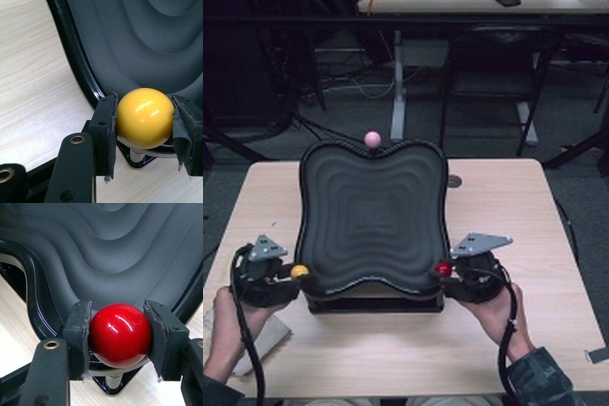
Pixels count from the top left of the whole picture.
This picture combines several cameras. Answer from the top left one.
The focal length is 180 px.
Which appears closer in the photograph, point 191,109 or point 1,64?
point 191,109

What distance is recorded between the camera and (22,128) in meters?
0.253

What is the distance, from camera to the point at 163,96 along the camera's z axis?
0.312 ft

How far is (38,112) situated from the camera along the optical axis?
0.260 metres

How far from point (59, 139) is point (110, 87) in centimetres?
13.3

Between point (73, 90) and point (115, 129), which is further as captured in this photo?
point (73, 90)

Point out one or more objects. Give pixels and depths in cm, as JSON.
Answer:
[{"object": "yellow ball", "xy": [145, 118], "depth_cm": 8.8}]

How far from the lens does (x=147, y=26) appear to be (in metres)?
0.153

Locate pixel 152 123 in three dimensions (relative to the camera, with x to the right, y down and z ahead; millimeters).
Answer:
(25, 11, 87)

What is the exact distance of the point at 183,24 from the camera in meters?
0.155

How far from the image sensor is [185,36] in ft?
0.507

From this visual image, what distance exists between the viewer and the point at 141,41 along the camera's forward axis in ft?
0.500

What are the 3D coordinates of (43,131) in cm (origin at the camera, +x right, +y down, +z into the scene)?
(-7.2, 3.8, 24.7)

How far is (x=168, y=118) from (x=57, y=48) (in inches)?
10.11

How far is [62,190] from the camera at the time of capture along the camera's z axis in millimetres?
51

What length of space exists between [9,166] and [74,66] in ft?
0.225

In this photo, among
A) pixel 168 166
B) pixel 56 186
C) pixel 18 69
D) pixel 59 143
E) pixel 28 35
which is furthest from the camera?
pixel 28 35

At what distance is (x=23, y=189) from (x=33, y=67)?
25.7cm
